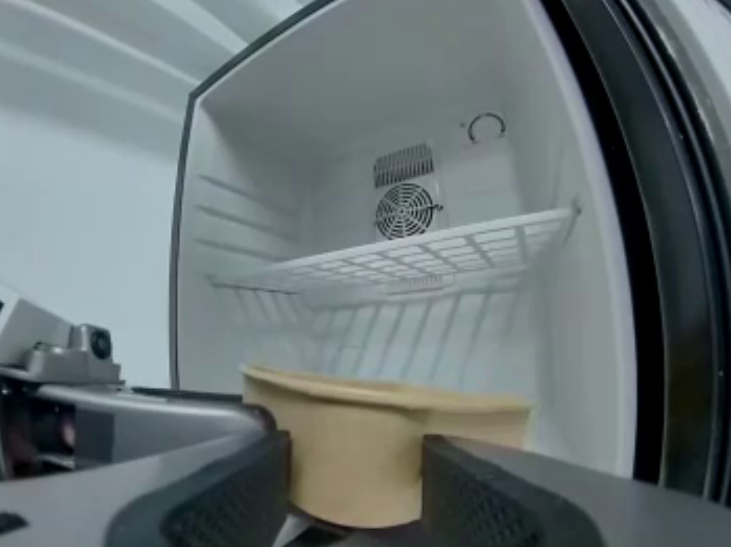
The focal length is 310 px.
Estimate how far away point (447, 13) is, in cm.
24.5
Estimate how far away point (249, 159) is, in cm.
41.2
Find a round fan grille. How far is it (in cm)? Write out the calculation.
Position in the image: (408, 209)
Endpoints: (376, 211), (435, 211)
Apparent span = 435 - 376 = 59 px
True span ≈ 8.1 cm
Depth = focal length * true span / apparent span = 310 * 8.1 / 59 = 42.6 cm
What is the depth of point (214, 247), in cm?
35.9
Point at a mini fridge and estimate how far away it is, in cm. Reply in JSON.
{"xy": [529, 161], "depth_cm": 30.6}
